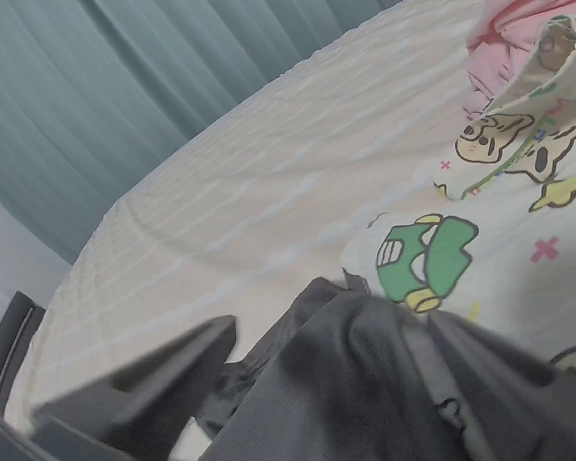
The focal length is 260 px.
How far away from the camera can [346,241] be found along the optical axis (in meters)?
0.185

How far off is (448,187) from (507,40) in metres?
0.105

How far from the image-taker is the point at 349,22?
0.916 meters

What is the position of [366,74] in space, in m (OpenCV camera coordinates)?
(0.121, -0.246, 0.361)

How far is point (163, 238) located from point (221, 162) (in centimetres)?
17.8

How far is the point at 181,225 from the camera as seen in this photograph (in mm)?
408

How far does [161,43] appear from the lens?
3.157 feet

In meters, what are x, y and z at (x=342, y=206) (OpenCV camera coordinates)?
(0.044, -0.019, 0.211)

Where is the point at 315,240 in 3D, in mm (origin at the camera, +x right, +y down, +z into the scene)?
(21, 8, 206)

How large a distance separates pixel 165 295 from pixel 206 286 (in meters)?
0.078

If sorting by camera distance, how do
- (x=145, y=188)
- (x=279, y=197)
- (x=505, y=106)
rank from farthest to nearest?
(x=145, y=188) → (x=279, y=197) → (x=505, y=106)

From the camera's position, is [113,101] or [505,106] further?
[113,101]

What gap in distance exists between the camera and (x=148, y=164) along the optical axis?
139.0 cm

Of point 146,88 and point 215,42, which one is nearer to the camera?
point 215,42

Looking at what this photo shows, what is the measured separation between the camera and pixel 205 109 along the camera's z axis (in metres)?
1.189

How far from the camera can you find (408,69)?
0.290m

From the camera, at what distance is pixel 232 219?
316mm

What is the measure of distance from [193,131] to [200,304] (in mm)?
1233

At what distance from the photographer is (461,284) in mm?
73

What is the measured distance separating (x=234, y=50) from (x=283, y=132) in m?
0.906

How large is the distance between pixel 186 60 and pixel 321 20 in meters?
0.636

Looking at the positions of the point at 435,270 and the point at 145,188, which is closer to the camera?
the point at 435,270

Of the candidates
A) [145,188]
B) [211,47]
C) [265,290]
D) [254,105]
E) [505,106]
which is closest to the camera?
[505,106]
